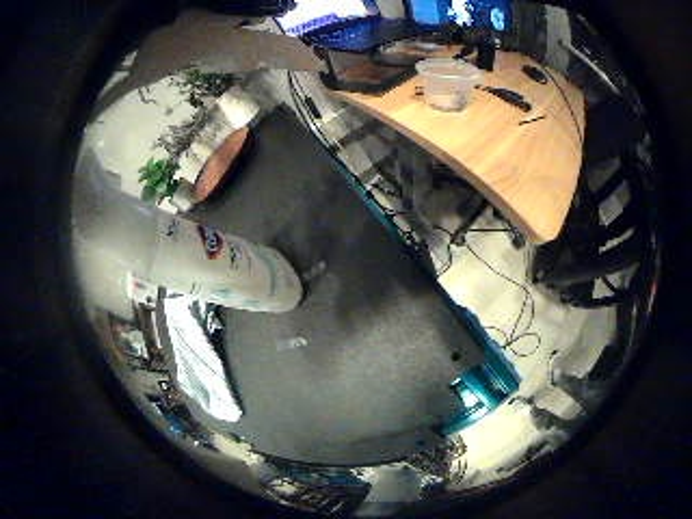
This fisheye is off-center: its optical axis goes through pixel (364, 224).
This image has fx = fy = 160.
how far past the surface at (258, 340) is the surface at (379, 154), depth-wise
0.852 metres
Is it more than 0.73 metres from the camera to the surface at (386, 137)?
yes
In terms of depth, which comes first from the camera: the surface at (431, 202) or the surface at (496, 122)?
the surface at (496, 122)
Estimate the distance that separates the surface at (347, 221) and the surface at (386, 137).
0.894 metres
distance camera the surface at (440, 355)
0.119 metres
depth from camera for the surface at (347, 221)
0.201 metres
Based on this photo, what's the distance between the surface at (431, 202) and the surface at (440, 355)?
0.999 metres
